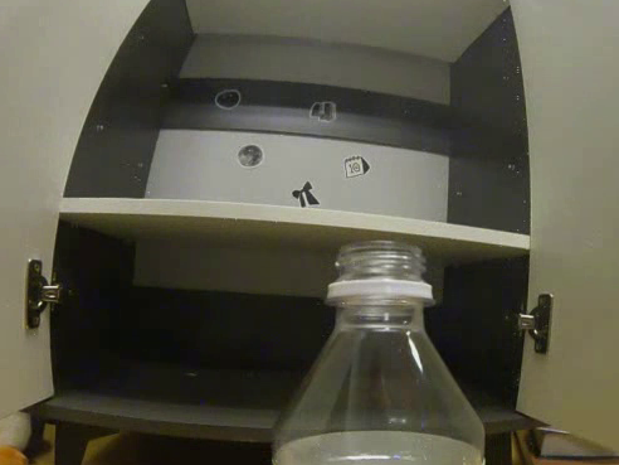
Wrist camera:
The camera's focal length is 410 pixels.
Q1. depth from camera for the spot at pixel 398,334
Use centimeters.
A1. 10.2 centimetres

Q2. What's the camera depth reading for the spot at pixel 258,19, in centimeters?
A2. 59.5 centimetres

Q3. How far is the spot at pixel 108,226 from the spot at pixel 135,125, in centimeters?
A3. 19.0 centimetres

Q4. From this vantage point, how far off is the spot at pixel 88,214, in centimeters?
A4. 32.2 centimetres

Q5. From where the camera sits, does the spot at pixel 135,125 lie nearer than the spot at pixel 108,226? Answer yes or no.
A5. no

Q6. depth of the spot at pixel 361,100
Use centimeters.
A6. 63.5 centimetres

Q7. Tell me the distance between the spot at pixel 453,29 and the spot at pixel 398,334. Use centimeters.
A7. 64.9 centimetres

